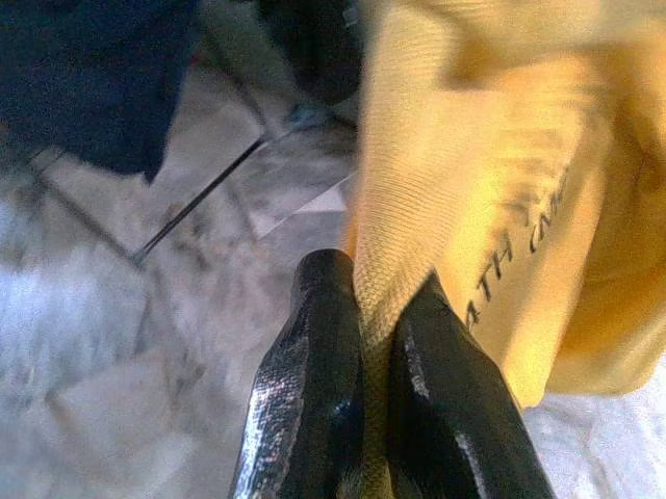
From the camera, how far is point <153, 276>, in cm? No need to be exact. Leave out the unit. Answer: 109
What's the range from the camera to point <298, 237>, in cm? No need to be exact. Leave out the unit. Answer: 108
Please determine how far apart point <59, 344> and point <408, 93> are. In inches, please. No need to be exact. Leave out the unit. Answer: 47
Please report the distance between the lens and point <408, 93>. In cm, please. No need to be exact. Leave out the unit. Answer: 7
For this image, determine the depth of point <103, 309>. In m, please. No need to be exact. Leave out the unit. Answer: 1.05
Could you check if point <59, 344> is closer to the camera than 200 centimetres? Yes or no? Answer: yes
